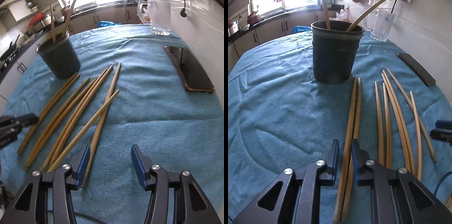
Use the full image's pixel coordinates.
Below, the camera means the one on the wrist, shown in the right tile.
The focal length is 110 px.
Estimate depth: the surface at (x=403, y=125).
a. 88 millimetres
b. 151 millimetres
b
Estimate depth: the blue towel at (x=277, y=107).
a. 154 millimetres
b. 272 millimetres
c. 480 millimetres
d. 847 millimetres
a
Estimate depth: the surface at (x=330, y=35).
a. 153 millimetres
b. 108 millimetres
b
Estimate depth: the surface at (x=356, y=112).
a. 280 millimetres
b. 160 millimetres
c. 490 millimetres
b
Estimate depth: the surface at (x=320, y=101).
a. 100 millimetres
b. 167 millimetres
b
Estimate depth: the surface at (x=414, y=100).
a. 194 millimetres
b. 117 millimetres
a
